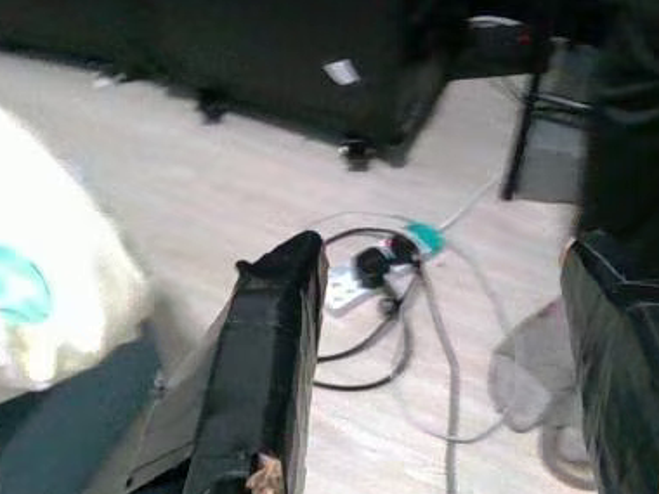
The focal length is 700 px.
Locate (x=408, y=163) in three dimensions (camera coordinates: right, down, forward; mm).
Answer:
(123, -130, 1086)

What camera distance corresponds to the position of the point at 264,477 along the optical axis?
0.067 meters

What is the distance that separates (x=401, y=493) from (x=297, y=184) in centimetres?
47.5

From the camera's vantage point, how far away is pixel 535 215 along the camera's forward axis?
1.018 metres

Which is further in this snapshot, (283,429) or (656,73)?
(656,73)

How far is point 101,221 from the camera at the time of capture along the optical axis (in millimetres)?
514

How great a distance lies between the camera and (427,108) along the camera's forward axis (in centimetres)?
112.6

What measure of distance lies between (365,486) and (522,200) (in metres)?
0.476

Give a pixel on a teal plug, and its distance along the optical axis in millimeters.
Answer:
(424, 238), 990 millimeters

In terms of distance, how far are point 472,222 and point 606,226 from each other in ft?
0.793

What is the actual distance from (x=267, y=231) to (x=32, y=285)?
21.95 inches

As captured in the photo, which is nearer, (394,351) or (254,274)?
(254,274)

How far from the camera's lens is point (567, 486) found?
790 mm

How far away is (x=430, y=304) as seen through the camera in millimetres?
941

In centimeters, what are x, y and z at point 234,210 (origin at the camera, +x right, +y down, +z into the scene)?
(-13.9, -5.5, 104.7)

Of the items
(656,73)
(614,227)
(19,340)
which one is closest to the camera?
(19,340)

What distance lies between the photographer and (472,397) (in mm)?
857

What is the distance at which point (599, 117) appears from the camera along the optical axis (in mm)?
707

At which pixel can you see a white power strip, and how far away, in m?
[351, 281], 0.951 m
